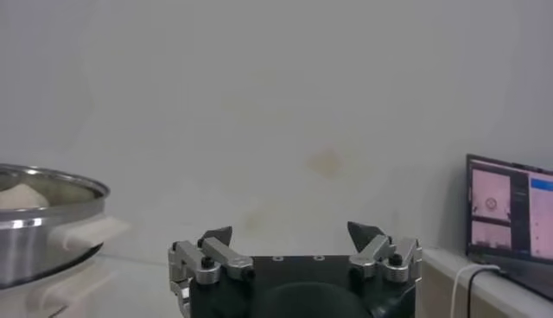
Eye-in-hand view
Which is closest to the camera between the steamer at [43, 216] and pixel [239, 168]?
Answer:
The steamer at [43, 216]
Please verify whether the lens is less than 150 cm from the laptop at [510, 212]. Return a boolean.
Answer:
True
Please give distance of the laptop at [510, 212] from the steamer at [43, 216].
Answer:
About 94.8 cm
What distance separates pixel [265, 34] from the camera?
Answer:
About 70.6 cm
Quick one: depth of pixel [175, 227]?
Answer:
About 69.3 cm
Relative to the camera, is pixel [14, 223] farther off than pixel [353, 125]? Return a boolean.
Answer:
False
